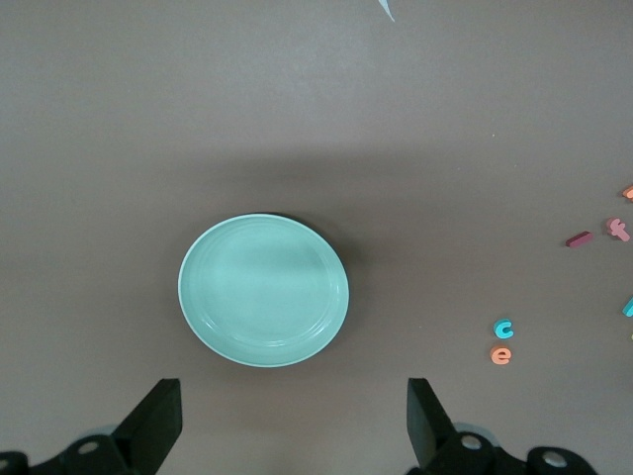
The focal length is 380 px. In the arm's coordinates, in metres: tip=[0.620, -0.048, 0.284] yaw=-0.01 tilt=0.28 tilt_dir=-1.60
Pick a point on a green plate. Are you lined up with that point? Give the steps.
Green plate: at (262, 291)
Spot straight below the gripper: (310, 205)
Gap right in the picture ≈ -0.061 m
Gap up in the picture ≈ -0.105 m
Picture right, in the arm's axes = (cos(yaw), sin(yaw)) = (cos(-0.01), sin(-0.01)) = (1.000, -0.010)
Picture up, in the arm's axes = (-sin(yaw), cos(yaw)) = (0.010, 1.000)
Move = gap right × picture right + gap up × picture up = -0.061 × (1.000, -0.010) + (-0.105) × (0.010, 1.000) = (-0.062, -0.104) m
Target = tip + move = (0.620, -0.048) + (-0.062, -0.104) = (0.558, -0.152) m
Length of the move = √((-0.062)² + (-0.104)²) = 0.121 m
Lined up (within 0.02 m)? 0.121 ≥ 0.02, so no
